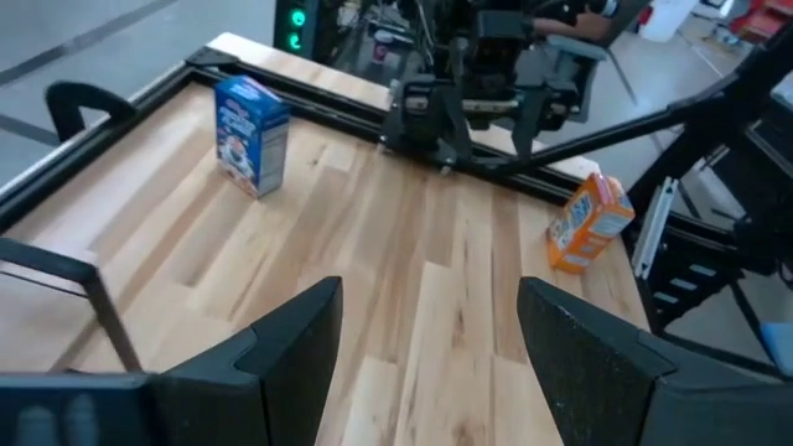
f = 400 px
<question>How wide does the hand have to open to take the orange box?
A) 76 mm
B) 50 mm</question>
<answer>A) 76 mm</answer>
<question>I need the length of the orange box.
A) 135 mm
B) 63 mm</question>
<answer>A) 135 mm</answer>
